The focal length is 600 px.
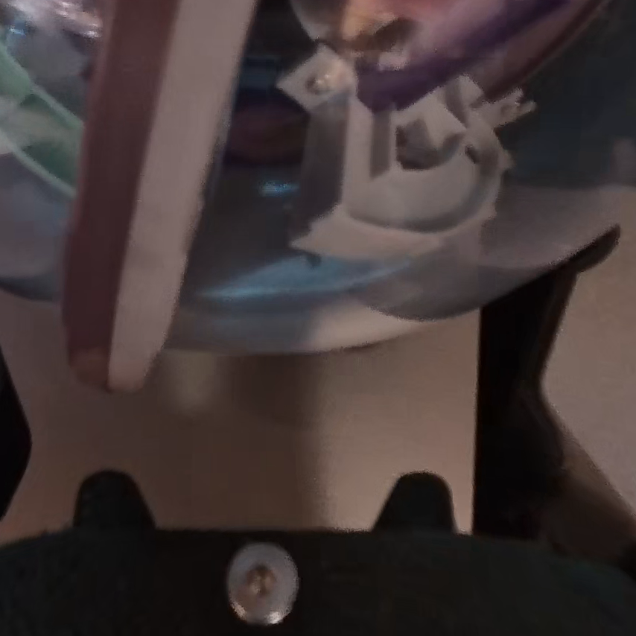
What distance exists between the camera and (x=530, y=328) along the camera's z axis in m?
0.202

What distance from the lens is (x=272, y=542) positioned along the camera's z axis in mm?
59

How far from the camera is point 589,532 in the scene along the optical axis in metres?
0.072

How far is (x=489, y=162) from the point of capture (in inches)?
2.84

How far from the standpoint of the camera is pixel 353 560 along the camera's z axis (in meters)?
0.059

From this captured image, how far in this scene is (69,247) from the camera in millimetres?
63

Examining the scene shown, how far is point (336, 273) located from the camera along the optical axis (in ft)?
0.259

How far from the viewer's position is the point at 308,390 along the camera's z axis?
7.14 inches

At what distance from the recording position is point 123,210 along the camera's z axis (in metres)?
0.057
